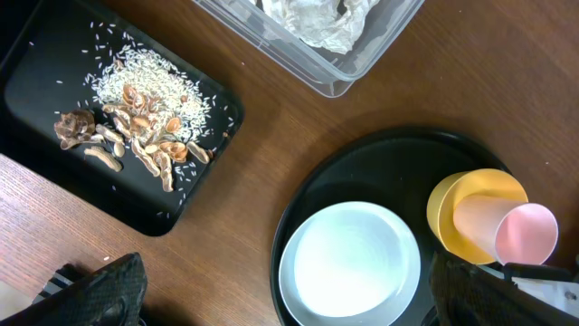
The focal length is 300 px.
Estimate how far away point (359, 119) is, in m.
0.377
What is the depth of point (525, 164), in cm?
41.0
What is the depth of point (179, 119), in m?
0.345
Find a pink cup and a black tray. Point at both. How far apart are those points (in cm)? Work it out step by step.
Pink cup: at (511, 227), depth: about 31.6 cm
Black tray: at (45, 62), depth: about 32.8 cm
Gap across the image: about 54.8 cm
Depth gap = 32.8 - 31.6 = 1.2 cm
Straight-line distance = sqrt(gap across the image^2 + depth gap^2) = sqrt(54.8^2 + 1.2^2) = 54.8 cm
